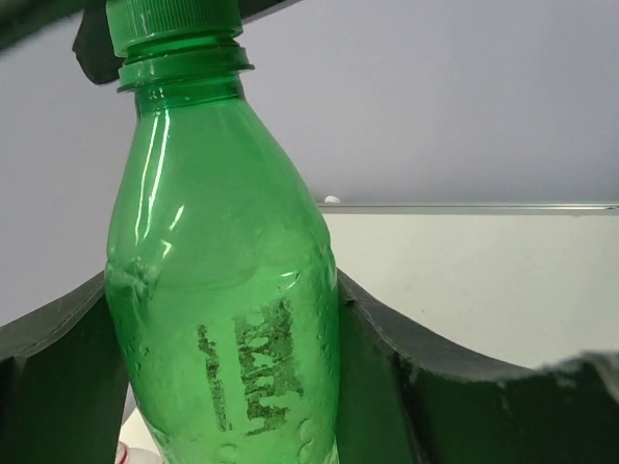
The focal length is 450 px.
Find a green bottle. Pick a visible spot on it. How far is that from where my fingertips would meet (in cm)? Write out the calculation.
Where the fingertips would meet: pixel (231, 271), depth ≈ 14.9 cm
Green bottle: pixel (221, 268), depth ≈ 9.1 cm
Ahead = object depth − fingertip depth = 9.1 − 14.9 = -5.8 cm
Right of the fingertips ≈ 0.0 cm
Down from the fingertips ≈ -0.7 cm
Straight-line distance = √(ahead² + right² + down²) = √((-5.8)² + 0.0² + (-0.7)²) = 5.8 cm
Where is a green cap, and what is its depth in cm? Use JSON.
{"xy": [183, 3], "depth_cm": 8.9}
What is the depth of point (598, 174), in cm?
69.6
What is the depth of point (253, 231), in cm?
9.3
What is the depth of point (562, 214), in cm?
71.4
